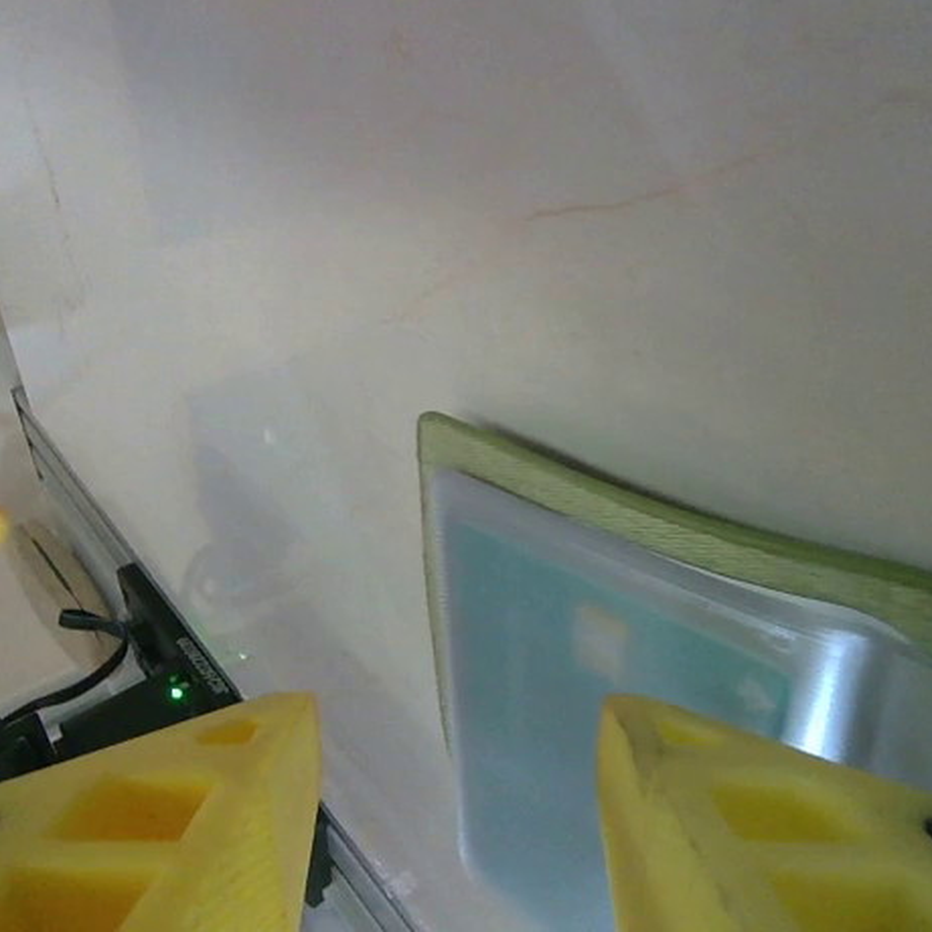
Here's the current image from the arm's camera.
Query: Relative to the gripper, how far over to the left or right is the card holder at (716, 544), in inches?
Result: right by 1.2 in
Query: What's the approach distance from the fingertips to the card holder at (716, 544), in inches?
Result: 0.5 in
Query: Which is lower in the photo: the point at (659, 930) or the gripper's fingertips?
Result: the point at (659, 930)
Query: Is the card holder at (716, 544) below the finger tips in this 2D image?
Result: no
